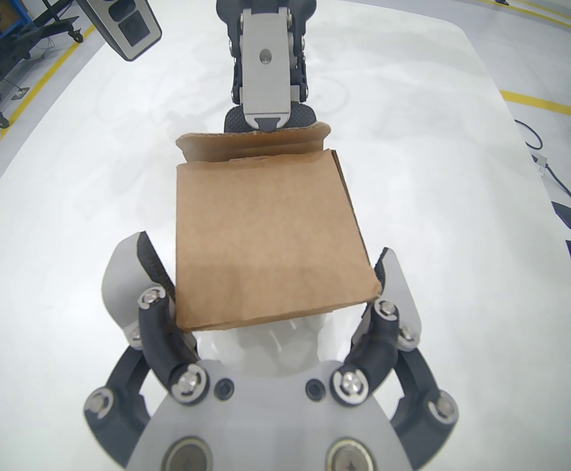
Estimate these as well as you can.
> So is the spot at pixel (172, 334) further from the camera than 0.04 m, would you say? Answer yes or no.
yes
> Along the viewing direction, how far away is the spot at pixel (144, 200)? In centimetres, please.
around 19.3 cm
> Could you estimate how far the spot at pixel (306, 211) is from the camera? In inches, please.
around 4.0 in
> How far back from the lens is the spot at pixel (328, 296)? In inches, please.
around 3.3 in
